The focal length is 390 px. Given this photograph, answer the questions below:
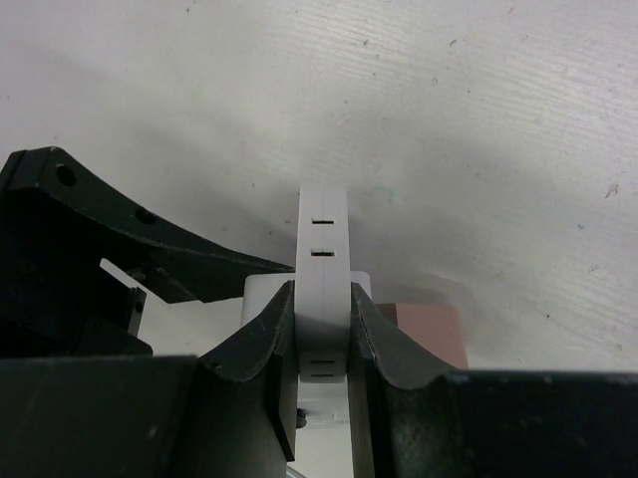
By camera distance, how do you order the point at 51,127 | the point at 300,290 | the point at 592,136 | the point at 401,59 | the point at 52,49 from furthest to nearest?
the point at 51,127 → the point at 52,49 → the point at 401,59 → the point at 592,136 → the point at 300,290

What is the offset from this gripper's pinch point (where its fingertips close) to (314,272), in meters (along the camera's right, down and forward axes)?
(-0.002, -0.009, -0.027)

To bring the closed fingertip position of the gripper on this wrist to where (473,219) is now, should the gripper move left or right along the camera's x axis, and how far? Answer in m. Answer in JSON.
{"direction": "right", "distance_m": 0.077}

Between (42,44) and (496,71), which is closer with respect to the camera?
(496,71)

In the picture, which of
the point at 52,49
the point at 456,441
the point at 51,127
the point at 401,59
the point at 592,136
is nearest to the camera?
the point at 456,441

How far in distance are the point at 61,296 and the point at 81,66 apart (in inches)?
8.54

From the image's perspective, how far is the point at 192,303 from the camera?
0.300m

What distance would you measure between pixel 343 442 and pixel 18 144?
40.2 centimetres

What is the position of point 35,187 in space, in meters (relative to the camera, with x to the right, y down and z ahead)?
(-0.099, -0.019, 0.131)

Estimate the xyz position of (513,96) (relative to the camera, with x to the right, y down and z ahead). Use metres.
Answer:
(0.088, -0.070, 0.182)

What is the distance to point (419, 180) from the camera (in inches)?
8.26

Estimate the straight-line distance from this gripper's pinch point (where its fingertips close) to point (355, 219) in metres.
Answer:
0.089

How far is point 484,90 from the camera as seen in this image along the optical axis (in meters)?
0.186

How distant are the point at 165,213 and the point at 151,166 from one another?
0.035 metres

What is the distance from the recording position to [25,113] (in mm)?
320

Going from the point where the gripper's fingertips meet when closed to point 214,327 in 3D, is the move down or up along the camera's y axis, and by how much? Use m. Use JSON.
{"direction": "down", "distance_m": 0.044}

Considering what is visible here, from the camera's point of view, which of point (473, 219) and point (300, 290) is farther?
point (473, 219)

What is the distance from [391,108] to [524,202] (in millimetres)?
83

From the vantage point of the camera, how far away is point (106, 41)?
26.9 cm

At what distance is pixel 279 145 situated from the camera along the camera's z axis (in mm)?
237

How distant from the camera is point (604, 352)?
0.639 feet

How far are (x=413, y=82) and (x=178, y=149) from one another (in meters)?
0.162

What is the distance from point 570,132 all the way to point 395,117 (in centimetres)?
8.2

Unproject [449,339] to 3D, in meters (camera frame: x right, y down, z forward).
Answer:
(0.060, 0.046, 0.193)

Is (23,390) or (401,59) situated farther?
(401,59)

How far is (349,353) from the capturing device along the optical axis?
8.2 cm

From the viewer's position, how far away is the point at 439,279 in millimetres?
219
